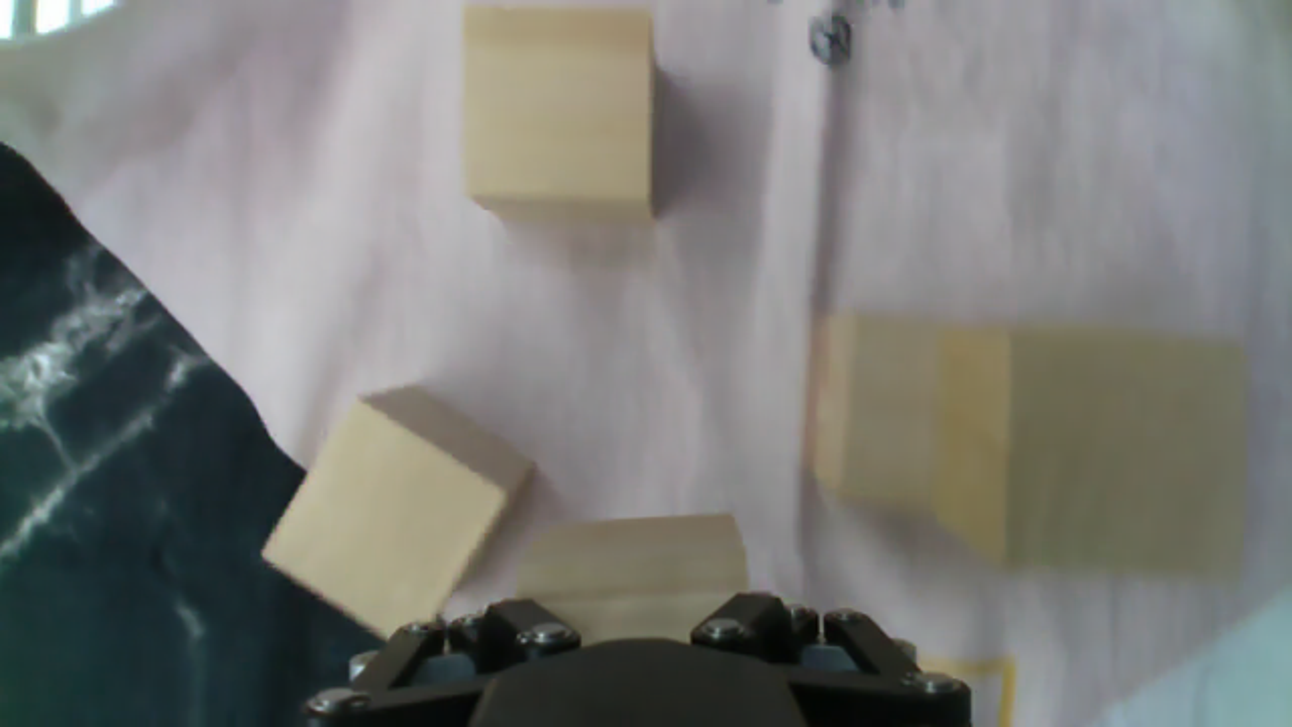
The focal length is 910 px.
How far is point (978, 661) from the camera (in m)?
0.35
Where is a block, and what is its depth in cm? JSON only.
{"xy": [414, 477], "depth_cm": 29.4}
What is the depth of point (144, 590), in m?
0.36
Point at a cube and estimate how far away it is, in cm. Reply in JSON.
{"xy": [1052, 435], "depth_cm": 22.6}
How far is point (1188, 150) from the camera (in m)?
0.34
